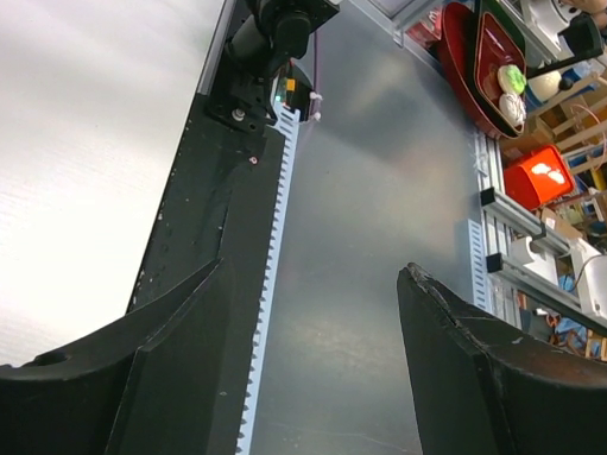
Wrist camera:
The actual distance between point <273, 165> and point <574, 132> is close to 306.2 centimetres.
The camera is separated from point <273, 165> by 51.0 centimetres.
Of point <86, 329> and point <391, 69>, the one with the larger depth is point <391, 69>.
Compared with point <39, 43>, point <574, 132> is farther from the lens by 254.7 centimetres.
